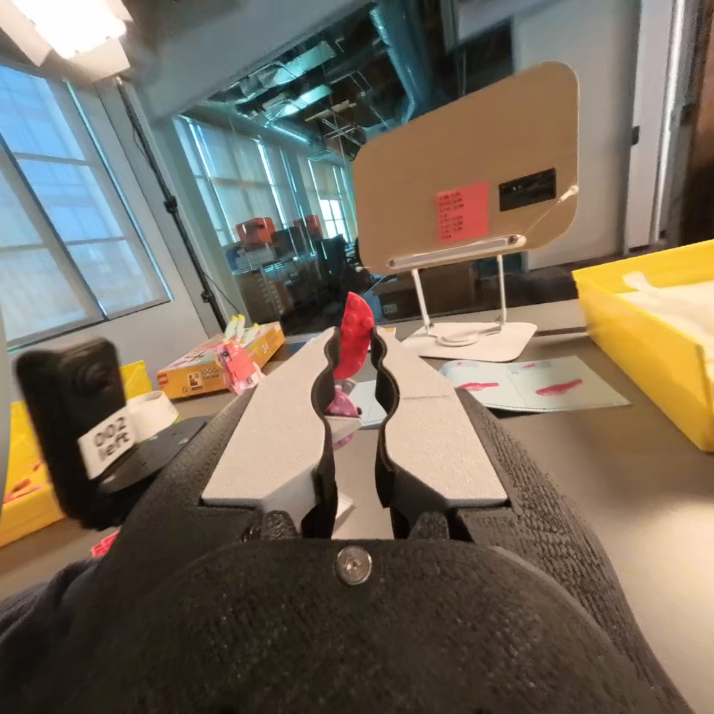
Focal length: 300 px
what is distance of the point at 0,16 to the camera Answer: 0.70 meters
The point at 370,324 or the point at 238,292, which one's closer? Answer: the point at 370,324
What depth would a depth sensor at the camera report for the point at 64,298? Answer: 2.54 meters
5.9 meters: is the point at 59,142 farther than that from the camera? Answer: no
distance camera the point at 214,16 Answer: 2.43 meters
What is the direct line distance between the point at 59,142 and the point at 0,16? Answer: 2.85 meters
depth from camera for the point at 363,22 Answer: 3.13 meters
The point at 370,324 is how far from the point at 363,22? Answer: 4.58 meters
